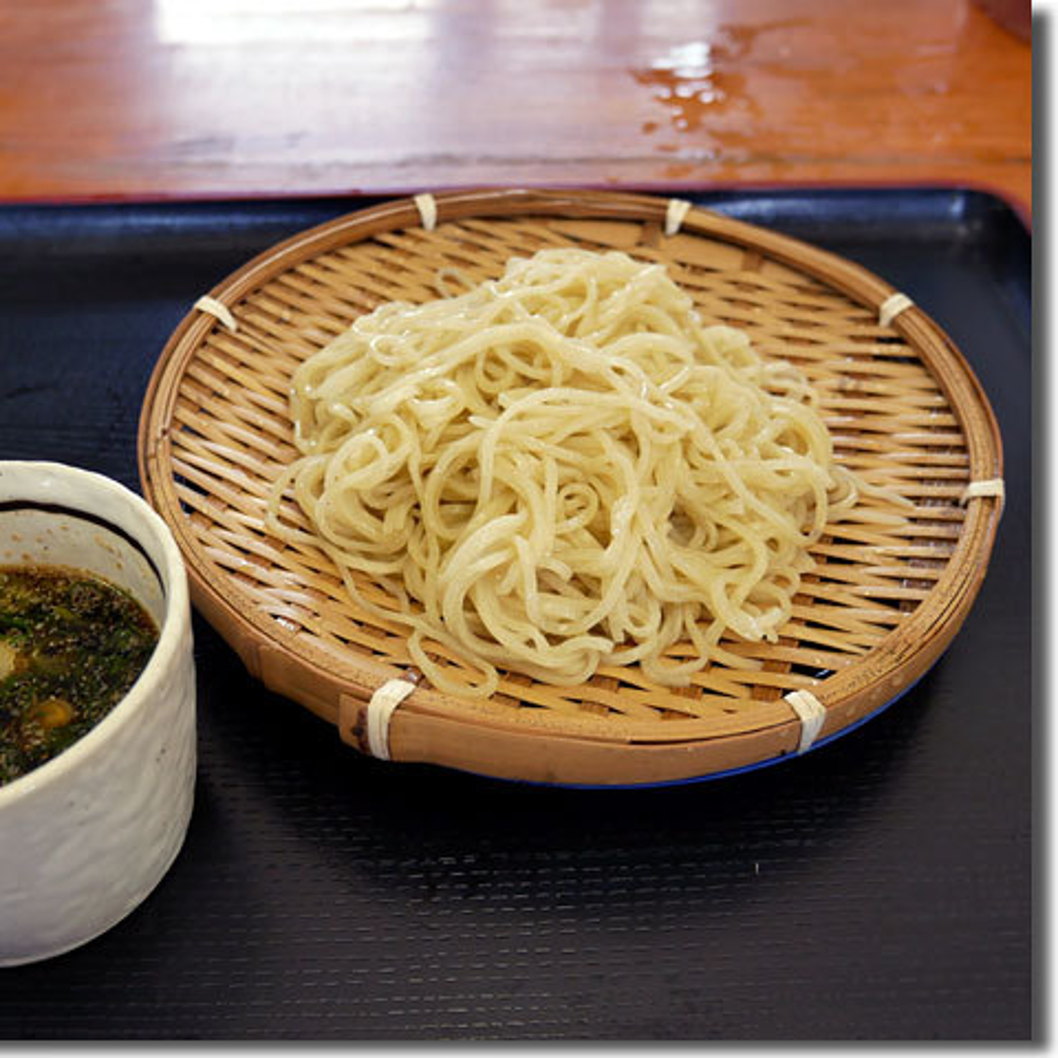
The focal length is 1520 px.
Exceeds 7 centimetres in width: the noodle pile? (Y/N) Y.
